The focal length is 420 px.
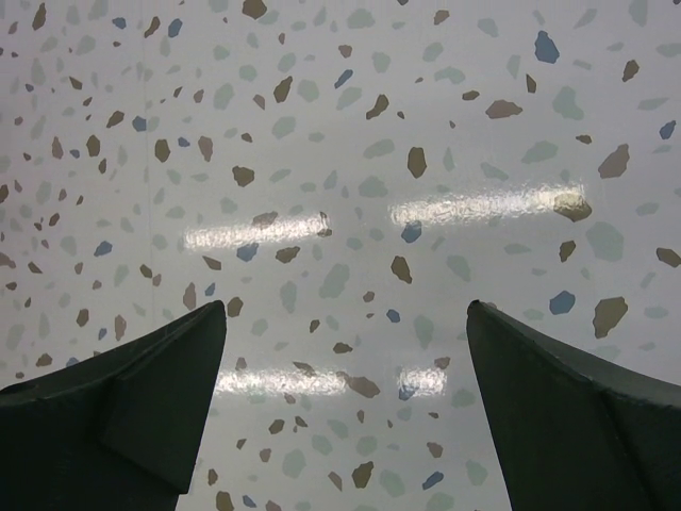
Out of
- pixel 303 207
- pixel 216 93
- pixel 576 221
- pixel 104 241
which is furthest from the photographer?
pixel 104 241

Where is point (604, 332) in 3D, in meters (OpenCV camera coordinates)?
(0.148, 0.041, 0.241)

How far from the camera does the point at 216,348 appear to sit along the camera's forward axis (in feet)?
0.45

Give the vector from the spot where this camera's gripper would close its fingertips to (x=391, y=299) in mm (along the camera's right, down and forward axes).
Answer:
(29, 7, 127)

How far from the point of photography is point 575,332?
0.24m

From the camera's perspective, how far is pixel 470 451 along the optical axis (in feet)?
0.85

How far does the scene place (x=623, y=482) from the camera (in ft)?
0.22

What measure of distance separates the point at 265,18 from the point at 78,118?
18.7 centimetres

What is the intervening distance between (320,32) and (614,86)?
0.635 ft

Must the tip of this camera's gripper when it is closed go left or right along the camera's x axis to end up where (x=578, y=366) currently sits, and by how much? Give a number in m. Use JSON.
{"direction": "right", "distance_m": 0.049}

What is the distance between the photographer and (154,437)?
0.10 m

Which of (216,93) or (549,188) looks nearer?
(549,188)

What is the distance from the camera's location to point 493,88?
10.31 inches

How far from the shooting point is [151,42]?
0.34 m

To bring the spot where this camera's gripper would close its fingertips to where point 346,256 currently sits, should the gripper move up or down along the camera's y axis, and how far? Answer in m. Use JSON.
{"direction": "up", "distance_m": 0.022}

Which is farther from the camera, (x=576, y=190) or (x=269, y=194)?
(x=269, y=194)

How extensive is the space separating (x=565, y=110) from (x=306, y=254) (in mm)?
187

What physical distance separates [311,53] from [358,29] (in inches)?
1.45

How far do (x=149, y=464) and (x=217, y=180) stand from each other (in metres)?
0.25

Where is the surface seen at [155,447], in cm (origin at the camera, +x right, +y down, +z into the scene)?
(-4.5, 4.3, 9.6)

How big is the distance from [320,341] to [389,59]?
0.20 m

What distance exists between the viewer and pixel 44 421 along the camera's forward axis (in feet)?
0.20

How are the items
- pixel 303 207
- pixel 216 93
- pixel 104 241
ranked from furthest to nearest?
pixel 104 241 > pixel 216 93 > pixel 303 207

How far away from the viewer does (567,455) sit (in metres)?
0.08

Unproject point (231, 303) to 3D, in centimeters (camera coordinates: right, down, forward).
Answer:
(-8.7, 3.1, 30.9)

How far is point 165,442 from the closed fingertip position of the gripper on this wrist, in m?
0.07

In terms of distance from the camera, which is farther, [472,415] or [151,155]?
[151,155]
